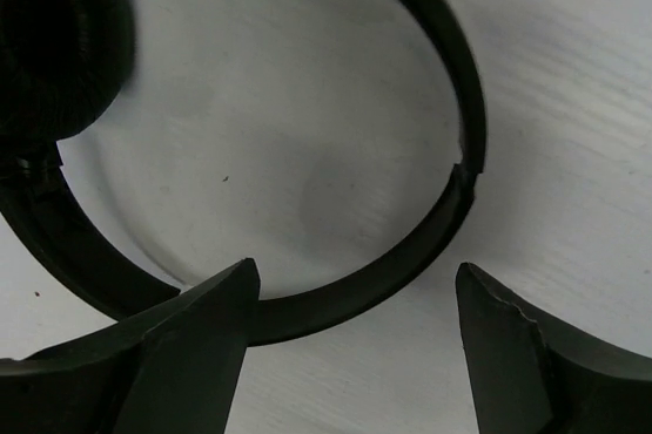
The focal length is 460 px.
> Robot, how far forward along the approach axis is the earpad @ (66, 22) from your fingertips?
5.7 cm
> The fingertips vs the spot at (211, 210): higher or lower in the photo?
lower
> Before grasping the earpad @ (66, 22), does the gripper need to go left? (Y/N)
Y
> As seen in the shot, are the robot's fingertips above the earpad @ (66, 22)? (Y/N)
N
